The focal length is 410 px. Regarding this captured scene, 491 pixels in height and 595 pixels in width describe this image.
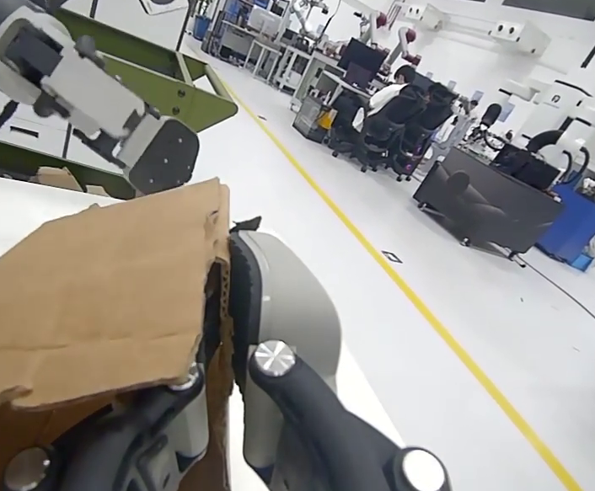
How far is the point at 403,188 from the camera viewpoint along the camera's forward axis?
15.559 feet

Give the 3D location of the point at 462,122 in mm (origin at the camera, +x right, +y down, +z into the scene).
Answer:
(1825, -1384, 4893)

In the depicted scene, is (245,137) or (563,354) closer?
(563,354)

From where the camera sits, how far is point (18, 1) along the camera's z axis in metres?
0.219

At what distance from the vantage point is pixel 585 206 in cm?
489.6

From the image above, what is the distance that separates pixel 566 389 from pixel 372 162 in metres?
3.069

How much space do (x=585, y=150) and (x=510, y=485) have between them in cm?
320.1

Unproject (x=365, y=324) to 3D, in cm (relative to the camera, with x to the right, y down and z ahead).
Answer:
(28.7, 35.9, 187.0)

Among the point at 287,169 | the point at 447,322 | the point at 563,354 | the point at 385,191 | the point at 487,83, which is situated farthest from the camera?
the point at 487,83

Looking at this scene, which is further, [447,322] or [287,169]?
[287,169]

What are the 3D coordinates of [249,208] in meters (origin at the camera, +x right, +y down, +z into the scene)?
(-0.300, -0.212, 2.383)

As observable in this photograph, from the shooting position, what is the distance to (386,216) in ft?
11.405

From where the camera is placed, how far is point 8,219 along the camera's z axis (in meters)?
0.445

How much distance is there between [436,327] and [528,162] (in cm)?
230.7

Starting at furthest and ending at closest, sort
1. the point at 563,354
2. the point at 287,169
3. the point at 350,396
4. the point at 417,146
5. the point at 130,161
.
the point at 417,146
the point at 287,169
the point at 563,354
the point at 350,396
the point at 130,161

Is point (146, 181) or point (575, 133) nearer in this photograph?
point (146, 181)

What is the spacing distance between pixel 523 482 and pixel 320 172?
2768 millimetres

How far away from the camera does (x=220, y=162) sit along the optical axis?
2.819 meters

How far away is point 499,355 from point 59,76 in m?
2.466

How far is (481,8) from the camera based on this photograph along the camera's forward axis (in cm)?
779.4

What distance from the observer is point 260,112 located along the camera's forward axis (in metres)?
4.738

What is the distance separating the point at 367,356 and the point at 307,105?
12.623 ft

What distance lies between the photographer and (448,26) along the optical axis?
814.3 centimetres
